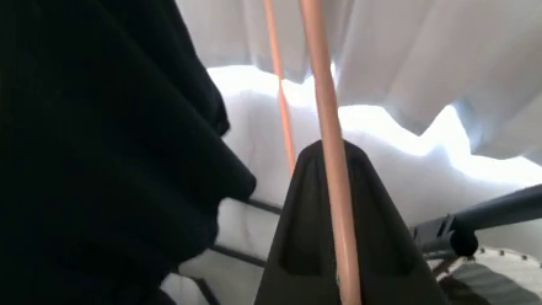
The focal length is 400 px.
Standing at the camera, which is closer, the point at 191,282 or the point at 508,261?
the point at 508,261

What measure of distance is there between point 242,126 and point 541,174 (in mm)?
841

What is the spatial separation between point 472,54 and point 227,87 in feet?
2.163

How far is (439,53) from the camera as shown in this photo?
0.786 meters

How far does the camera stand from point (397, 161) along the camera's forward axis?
3.649 ft

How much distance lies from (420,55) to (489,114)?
0.237m

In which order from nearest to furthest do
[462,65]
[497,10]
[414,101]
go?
1. [497,10]
2. [462,65]
3. [414,101]

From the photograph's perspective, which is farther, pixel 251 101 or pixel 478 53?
pixel 251 101

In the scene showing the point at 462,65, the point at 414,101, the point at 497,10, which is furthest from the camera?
the point at 414,101

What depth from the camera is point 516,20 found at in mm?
629

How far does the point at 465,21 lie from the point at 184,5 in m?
0.601

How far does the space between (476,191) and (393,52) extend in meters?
0.507

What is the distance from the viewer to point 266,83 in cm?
116.5

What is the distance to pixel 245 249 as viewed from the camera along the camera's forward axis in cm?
109.0

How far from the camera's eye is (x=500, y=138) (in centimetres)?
94.0

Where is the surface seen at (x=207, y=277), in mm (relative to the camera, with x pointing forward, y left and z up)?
(1069, 168, -334)

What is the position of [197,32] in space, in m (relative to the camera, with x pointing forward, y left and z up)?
(1.011, 0.180, 0.298)

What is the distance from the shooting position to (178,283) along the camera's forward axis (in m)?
1.041

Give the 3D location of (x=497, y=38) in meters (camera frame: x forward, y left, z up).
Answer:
(0.684, -0.404, 0.203)

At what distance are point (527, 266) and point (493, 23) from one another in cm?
43.5

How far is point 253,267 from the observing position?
42.15 inches

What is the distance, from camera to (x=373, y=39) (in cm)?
83.7
